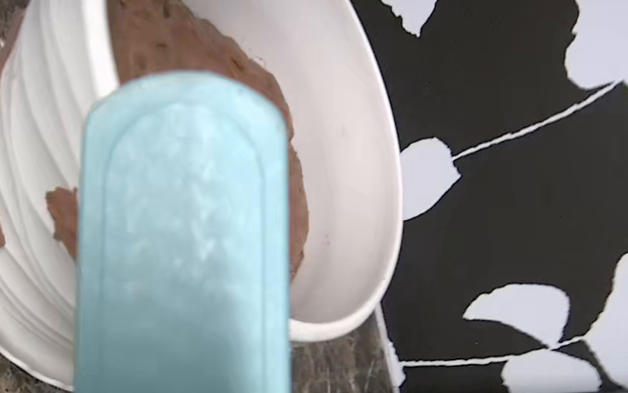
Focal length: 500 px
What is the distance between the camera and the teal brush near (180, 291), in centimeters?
7.1

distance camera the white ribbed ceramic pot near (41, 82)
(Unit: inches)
6.4

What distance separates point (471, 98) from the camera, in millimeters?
613

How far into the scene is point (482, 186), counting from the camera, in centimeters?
60.3

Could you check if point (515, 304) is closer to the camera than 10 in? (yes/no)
no

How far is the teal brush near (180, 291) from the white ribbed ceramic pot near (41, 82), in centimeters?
12.9

